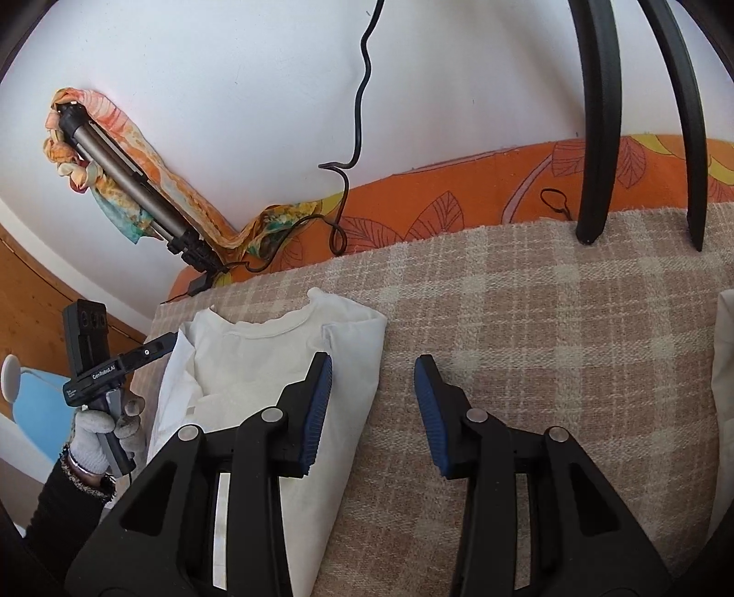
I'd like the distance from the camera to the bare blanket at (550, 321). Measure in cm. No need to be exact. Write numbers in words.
Ten centimetres
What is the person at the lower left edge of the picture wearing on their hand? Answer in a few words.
A light grey glove
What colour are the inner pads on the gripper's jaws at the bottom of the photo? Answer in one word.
Blue
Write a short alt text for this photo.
Robot gripper over white garment on plaid cloth
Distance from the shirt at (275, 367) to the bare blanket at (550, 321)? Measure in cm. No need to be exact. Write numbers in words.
Fifteen centimetres
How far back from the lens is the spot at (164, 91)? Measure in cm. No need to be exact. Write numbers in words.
Sixteen centimetres
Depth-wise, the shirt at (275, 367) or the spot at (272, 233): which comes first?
The shirt at (275, 367)
